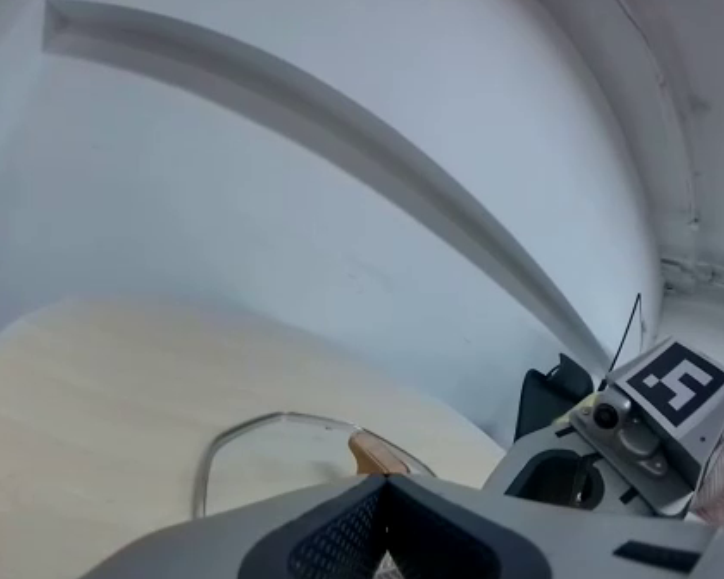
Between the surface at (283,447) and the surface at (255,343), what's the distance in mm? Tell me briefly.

approx 368 millimeters

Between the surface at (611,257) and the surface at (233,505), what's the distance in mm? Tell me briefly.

approx 2311 millimeters

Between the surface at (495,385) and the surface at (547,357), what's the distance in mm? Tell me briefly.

approx 543 millimeters

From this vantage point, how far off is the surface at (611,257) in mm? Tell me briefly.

Depth: 1416 millimeters.

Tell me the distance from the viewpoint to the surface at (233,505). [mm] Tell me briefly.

Around 151 millimeters.

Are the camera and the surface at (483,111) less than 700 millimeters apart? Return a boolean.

False

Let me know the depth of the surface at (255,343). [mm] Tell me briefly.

Around 587 millimeters.

